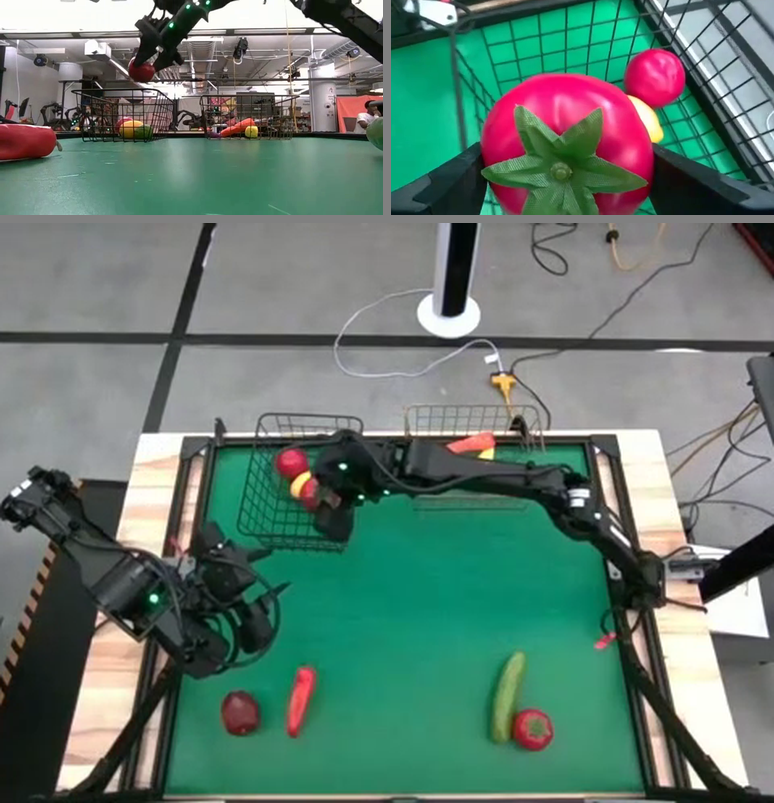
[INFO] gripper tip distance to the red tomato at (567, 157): 27 mm
